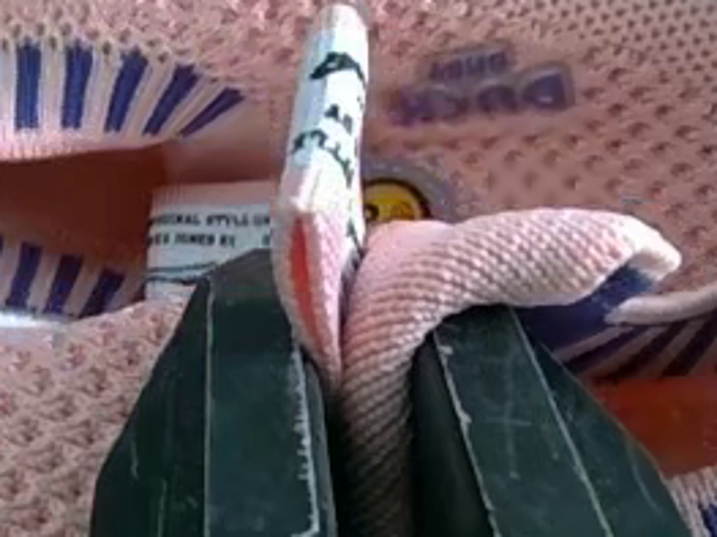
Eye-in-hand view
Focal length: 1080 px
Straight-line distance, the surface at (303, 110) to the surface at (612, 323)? 0.034 meters.
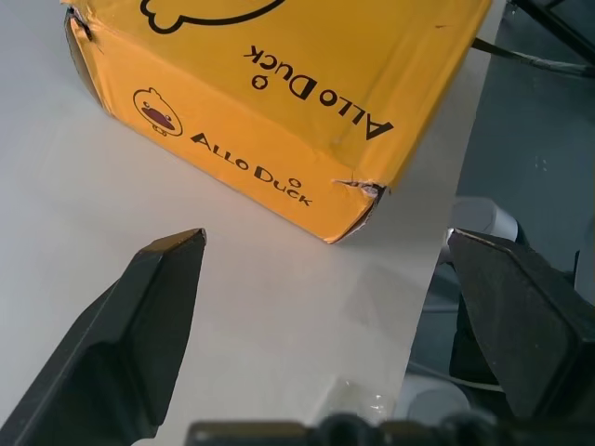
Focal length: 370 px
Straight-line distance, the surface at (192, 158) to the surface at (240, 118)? 0.061 meters.
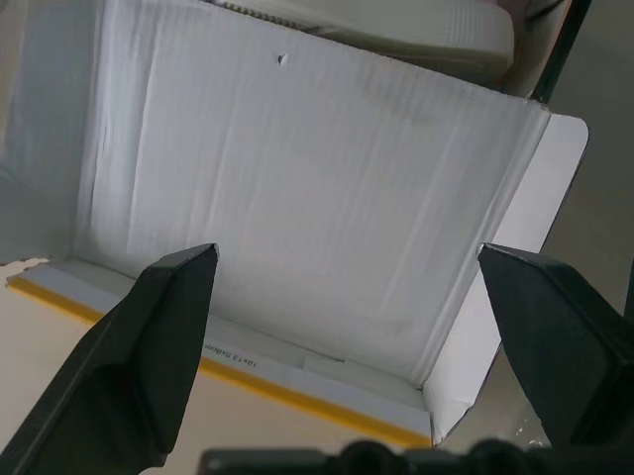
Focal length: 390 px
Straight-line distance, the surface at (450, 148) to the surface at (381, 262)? 0.063 meters.
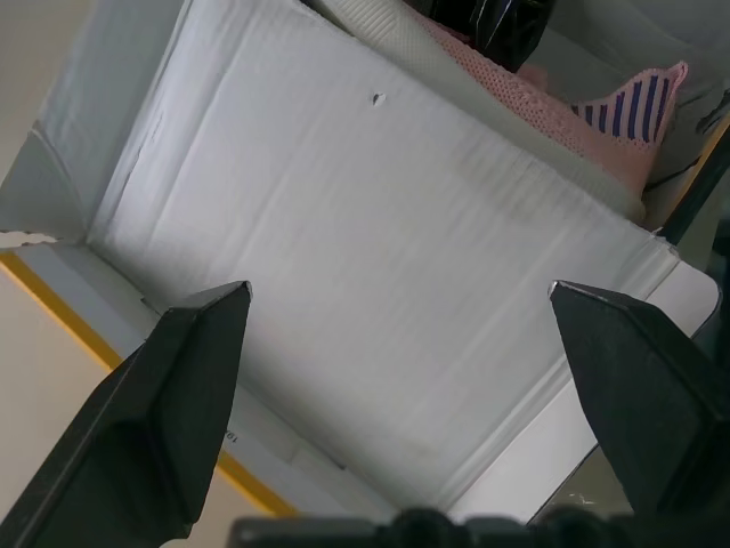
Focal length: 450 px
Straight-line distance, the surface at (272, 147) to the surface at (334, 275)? 0.054 meters.
